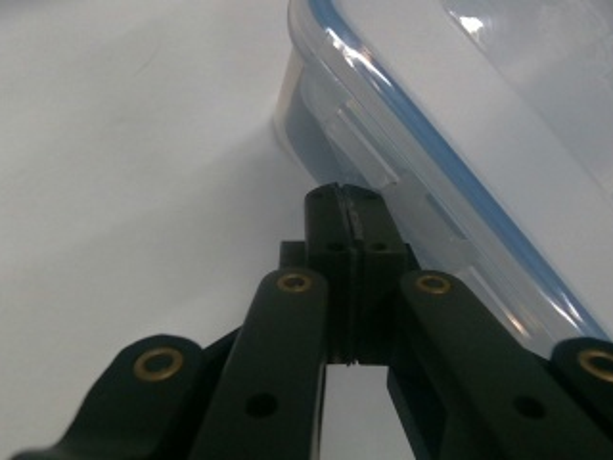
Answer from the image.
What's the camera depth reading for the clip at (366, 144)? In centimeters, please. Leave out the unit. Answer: 10.5
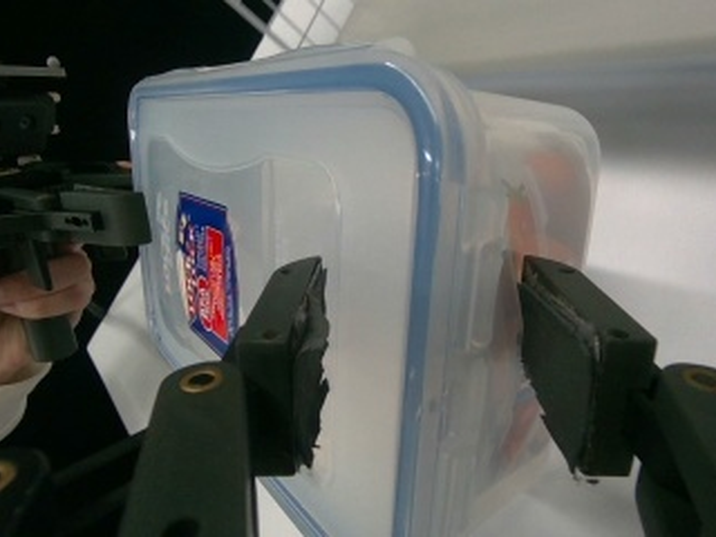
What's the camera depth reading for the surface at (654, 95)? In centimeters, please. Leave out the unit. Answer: 18.1
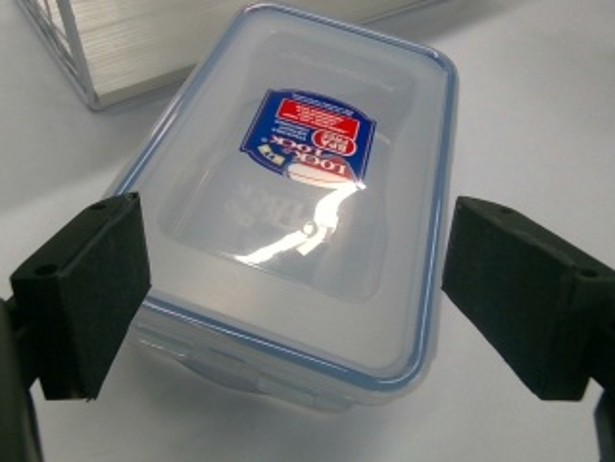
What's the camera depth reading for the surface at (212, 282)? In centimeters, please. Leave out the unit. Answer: 13.1
